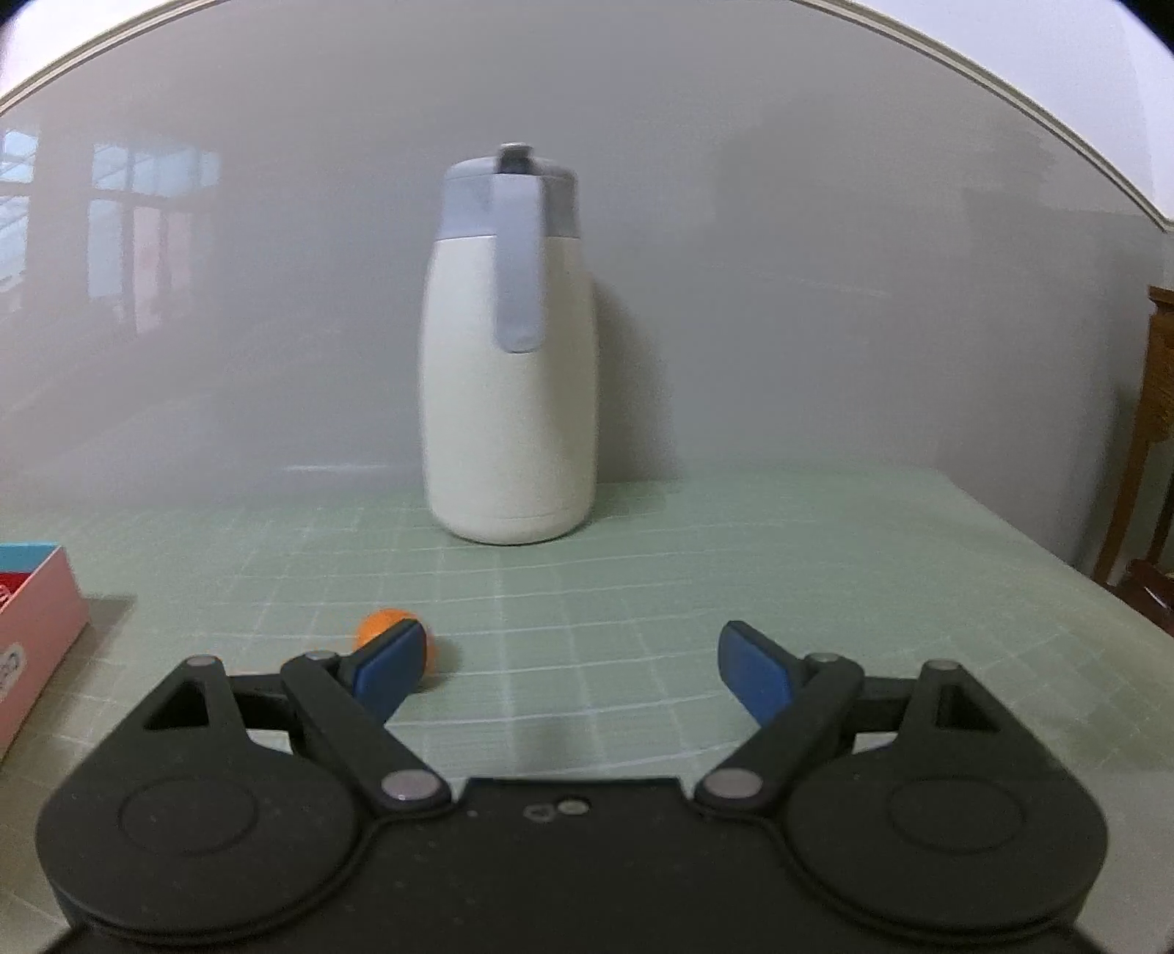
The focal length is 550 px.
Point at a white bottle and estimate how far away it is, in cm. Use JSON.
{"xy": [507, 332], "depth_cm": 27.5}
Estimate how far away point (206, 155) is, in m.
0.34
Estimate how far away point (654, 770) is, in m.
0.20
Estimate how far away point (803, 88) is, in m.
0.38
